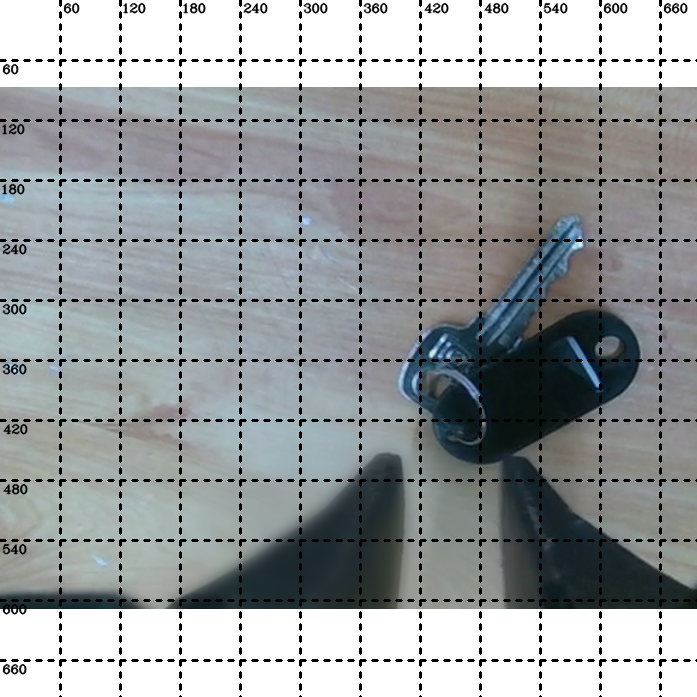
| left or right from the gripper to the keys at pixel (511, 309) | Right |
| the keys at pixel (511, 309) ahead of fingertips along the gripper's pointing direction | 27 mm |
